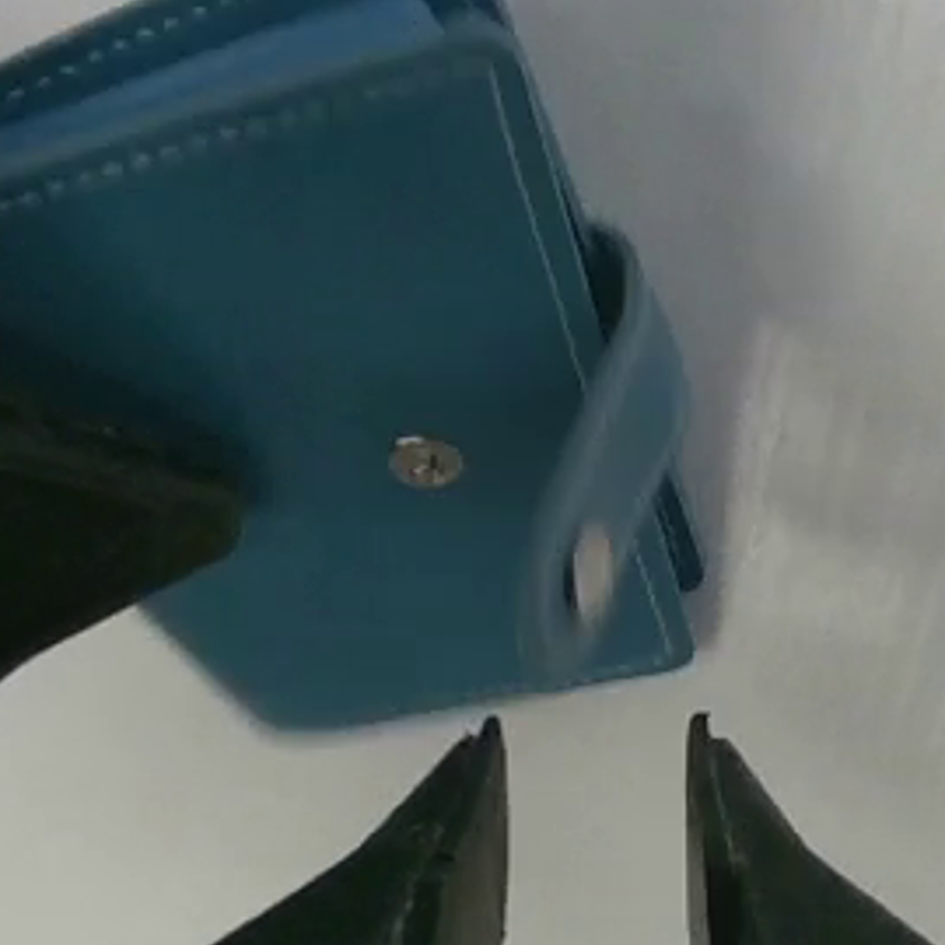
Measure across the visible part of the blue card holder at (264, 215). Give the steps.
Real span ~ 9.6 cm
Edges: (92, 23), (430, 707)
Apparent span = sqrt((430 - 92)**2 + (707 - 23)**2) = 763 px
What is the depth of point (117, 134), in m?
0.13
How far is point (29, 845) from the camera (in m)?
0.28
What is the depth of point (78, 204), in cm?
13.2
